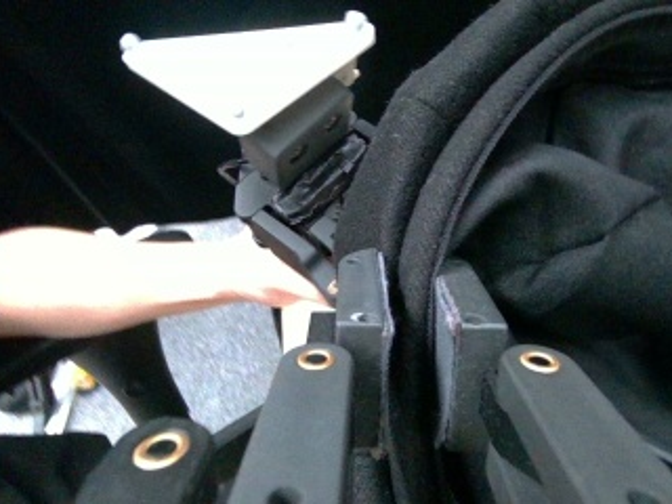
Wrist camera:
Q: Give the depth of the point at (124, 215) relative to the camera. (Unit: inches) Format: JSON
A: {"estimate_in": 52.4}
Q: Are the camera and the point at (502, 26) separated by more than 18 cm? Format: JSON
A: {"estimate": false}
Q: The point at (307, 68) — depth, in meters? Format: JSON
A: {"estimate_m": 0.172}
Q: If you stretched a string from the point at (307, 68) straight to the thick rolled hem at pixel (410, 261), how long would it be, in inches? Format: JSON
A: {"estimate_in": 4.3}
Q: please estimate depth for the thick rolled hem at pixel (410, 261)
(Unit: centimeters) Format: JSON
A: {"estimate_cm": 9.3}
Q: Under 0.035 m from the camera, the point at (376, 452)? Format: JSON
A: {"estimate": false}
